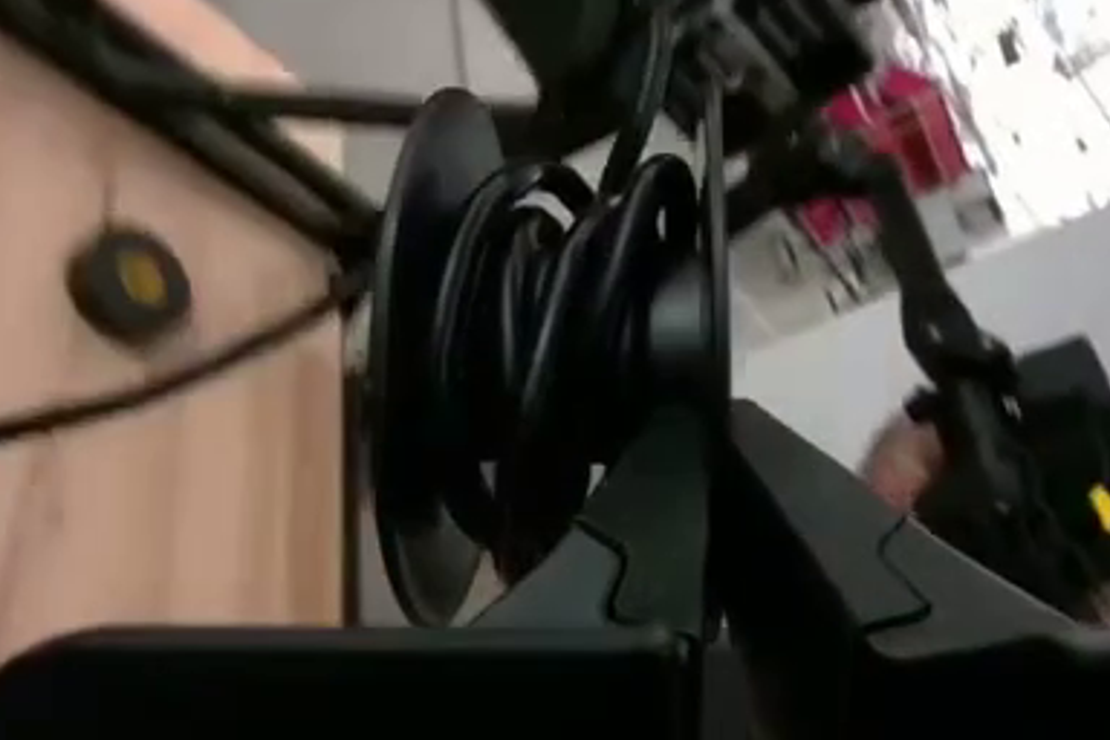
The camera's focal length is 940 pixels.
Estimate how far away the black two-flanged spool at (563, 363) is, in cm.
10.8
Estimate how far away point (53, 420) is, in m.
0.51
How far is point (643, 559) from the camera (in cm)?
6.6
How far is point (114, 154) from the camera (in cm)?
63.1
